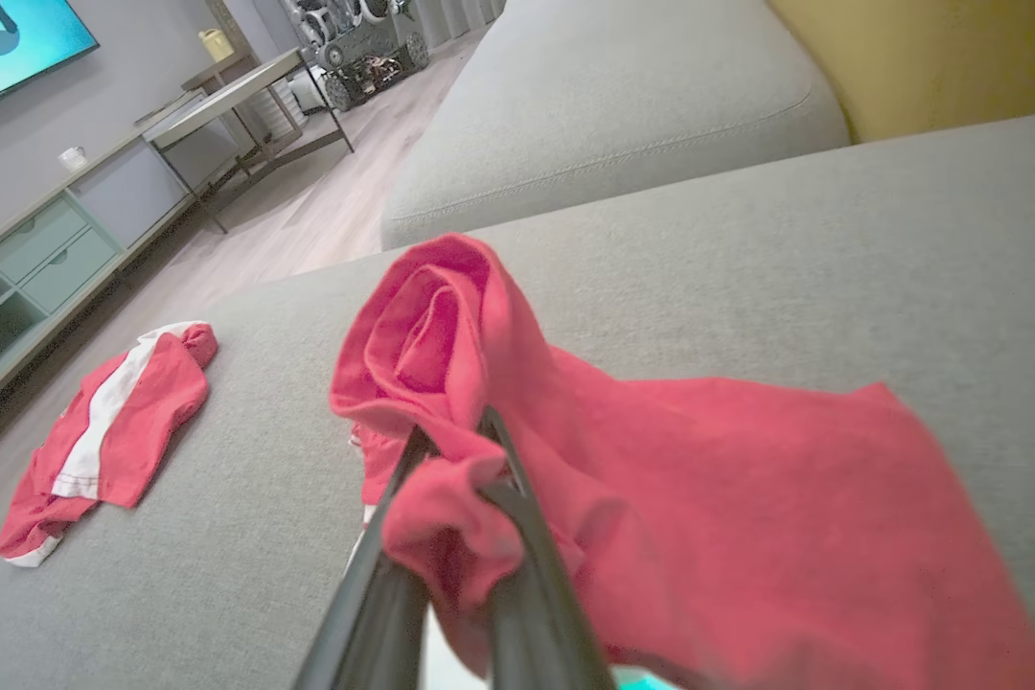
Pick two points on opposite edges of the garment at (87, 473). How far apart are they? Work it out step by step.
Physical size ≈ 24.9 cm
Opposite edges: (25, 567), (189, 322)
Apparent size = √((189 − 25)² + (567 − 322)²) = 295 px
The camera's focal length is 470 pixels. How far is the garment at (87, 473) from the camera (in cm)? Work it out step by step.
Distance from the camera = focal length × physical size / apparent size = 470 × 24.9 / 295 = 39.7 cm
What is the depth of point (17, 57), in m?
1.93
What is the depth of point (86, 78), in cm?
219.2
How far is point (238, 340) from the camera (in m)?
0.48
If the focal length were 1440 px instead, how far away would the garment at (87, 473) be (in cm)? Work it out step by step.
Distance from the camera = focal length × physical size / apparent size = 1440 × 24.9 / 295 = 121.5 cm
